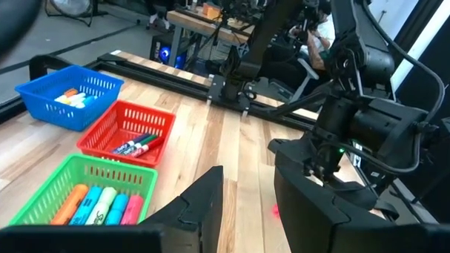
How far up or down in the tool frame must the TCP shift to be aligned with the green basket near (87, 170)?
Move 0.094 metres down.

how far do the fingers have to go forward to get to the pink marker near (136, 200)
Estimated 0.175 metres.

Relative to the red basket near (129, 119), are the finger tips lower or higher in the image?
The finger tips are lower in the image.

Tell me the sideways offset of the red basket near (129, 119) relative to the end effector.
Just about 0.202 metres to the left.

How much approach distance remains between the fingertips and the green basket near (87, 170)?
Around 0.181 metres forward.

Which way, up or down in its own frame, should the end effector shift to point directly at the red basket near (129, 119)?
For pointing at the red basket near (129, 119), the required vertical shift in the tool frame is down.

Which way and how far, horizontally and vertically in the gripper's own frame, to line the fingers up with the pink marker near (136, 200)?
The gripper should go 0.135 metres to the left and 0.135 metres down.

